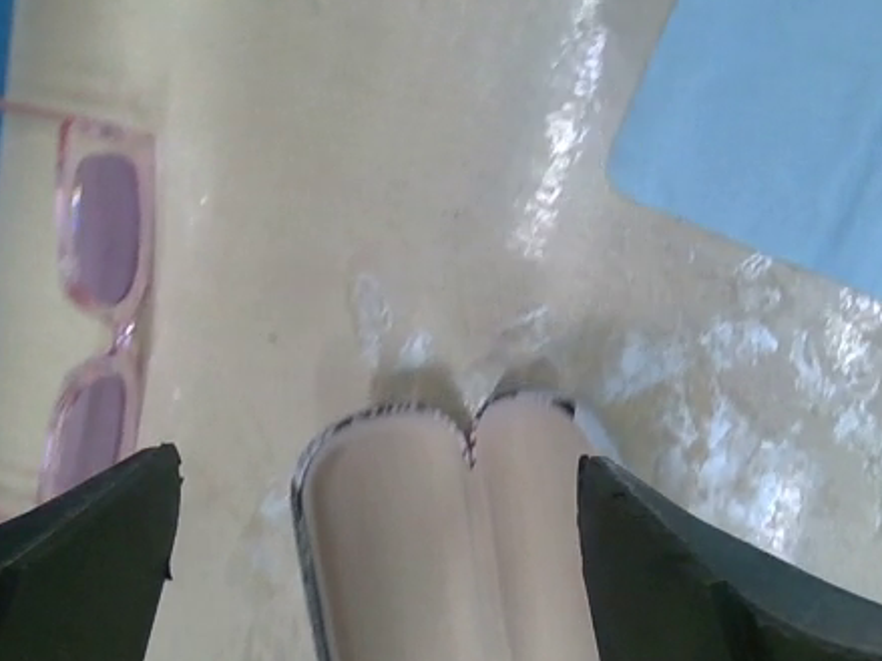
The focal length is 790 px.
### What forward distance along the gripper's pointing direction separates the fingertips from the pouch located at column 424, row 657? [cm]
The remaining forward travel before the fingers are even with the pouch located at column 424, row 657 is 1.7 cm.

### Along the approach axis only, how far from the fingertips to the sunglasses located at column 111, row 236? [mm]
The fingertips would draw level with the sunglasses located at column 111, row 236 after a forward move of 122 mm.

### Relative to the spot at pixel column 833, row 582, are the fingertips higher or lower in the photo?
In the photo, the fingertips appear higher than the spot at pixel column 833, row 582.

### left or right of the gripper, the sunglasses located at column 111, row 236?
In this image, the sunglasses located at column 111, row 236 sits on the gripper's left.

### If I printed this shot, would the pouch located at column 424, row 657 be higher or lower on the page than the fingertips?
The pouch located at column 424, row 657 is lower in the shot.

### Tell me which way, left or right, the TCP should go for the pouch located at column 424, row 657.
To grasp the pouch located at column 424, row 657, the jaws have to slide right.

